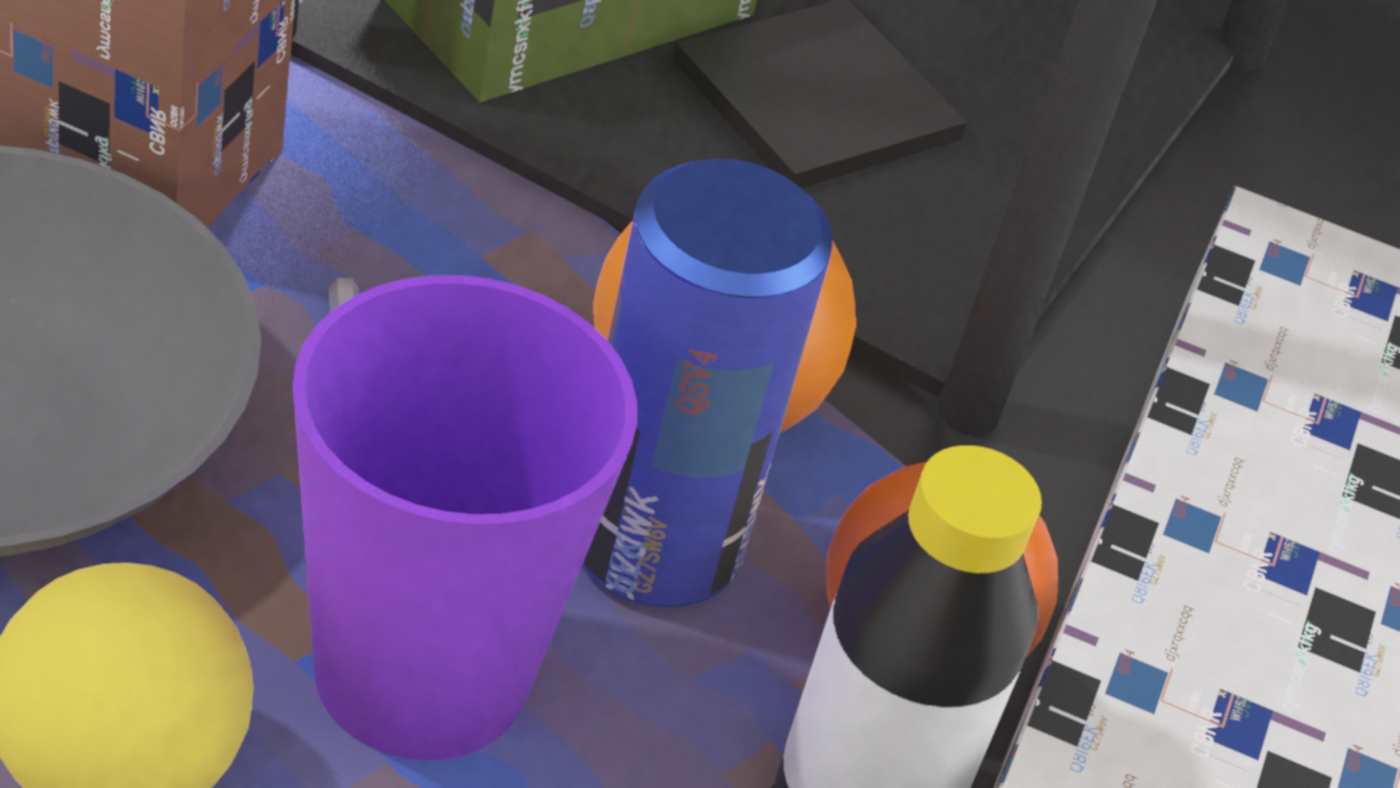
Where along the depth axis is the ball at (122,683), counting from the camera (metres)? Round it. Leave out the unit. Answer: 0.62
How far is the bottle at (923,635) from where the picture was taken (metres)? Round it. Leave out the unit. Answer: 0.63
Is the camera closer to the point at (681,230) than to the point at (1190,319)? Write 1 for yes and 0 for no. Answer: 1
distance from the point at (730,65) to the point at (1369,615) (metres)? Round it. Leave out the unit. Answer: 0.32
Need depth of the can at (705,371) from the camera. Use metres. Round it. Leave out the unit. Answer: 0.67
